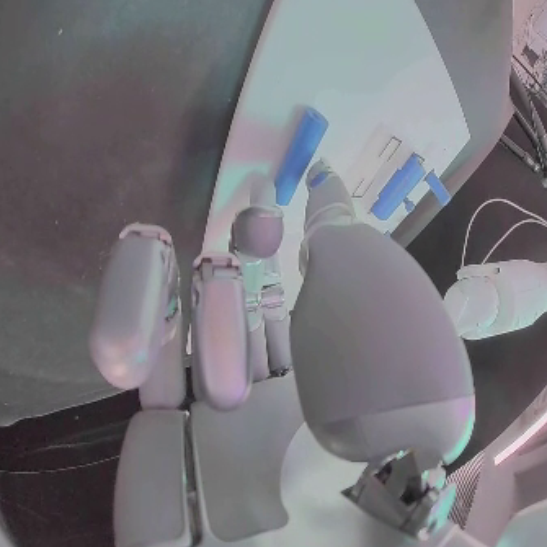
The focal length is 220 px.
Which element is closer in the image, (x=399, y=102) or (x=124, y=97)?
(x=124, y=97)

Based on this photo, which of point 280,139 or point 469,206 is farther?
point 469,206

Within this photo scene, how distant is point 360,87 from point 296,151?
51mm

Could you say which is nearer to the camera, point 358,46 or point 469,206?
point 358,46

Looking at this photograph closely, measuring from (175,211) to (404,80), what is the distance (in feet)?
0.54

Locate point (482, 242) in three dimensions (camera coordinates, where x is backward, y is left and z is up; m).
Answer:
(-0.543, -0.721, 0.068)

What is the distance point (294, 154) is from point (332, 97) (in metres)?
0.03

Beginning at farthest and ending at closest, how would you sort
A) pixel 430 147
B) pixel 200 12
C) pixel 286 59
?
pixel 430 147 → pixel 286 59 → pixel 200 12

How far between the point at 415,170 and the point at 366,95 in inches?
3.39

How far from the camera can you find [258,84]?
8.1 centimetres

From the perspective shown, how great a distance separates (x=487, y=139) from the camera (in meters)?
0.32

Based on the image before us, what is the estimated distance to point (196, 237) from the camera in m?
0.15

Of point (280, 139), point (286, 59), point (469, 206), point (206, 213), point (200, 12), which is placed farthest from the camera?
point (469, 206)

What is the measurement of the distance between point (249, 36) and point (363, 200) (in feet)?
0.50

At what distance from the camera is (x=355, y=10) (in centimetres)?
6.6

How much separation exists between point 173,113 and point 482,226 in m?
0.88

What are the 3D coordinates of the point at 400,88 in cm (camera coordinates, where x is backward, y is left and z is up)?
(-11.5, -8.7, 10.3)

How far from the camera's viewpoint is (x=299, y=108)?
0.326ft

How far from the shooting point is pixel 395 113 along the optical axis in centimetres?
13.2

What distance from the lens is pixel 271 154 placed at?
0.12 meters

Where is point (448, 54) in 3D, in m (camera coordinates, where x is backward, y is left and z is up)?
(-0.102, -0.134, 0.137)

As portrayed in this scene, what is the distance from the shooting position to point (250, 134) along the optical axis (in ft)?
0.33

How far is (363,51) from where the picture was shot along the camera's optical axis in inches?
3.32
